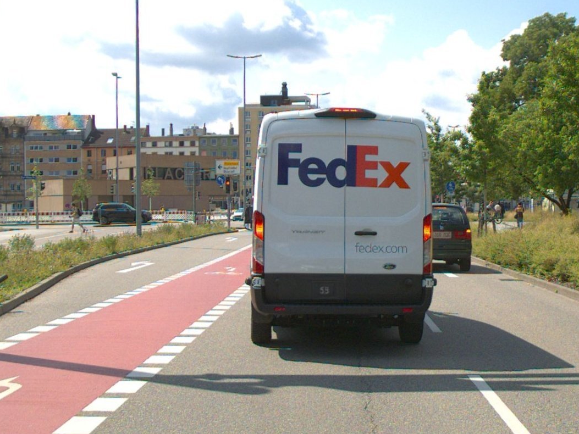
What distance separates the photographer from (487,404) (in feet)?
22.9

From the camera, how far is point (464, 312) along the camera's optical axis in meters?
13.5

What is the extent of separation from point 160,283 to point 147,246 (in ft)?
48.4

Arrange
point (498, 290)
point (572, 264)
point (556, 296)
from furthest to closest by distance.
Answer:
1. point (572, 264)
2. point (498, 290)
3. point (556, 296)

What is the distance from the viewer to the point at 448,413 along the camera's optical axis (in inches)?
260

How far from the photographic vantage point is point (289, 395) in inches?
295

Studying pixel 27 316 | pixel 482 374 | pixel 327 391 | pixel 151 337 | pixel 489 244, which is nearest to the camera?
pixel 327 391

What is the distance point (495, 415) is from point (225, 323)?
604cm

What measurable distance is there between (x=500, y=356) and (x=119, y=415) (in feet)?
14.7

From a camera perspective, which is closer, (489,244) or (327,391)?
(327,391)

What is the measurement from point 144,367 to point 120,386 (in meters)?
0.86

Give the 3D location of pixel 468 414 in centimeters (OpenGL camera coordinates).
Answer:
(138, -145, -674)

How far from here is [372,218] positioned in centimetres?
919

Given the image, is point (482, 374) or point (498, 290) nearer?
point (482, 374)

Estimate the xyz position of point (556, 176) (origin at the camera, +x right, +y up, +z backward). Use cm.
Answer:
(1277, 188, -4154)

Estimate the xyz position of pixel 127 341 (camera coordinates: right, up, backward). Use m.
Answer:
(-1.84, -1.36, -10.40)

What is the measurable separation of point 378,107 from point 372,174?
70 centimetres

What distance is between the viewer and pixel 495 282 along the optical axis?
19.4 metres

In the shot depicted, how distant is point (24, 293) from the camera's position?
49.2 ft

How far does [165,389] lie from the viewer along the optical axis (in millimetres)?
7665

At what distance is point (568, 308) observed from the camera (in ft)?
45.5

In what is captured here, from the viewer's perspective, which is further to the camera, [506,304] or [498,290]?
[498,290]

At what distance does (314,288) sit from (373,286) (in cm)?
62
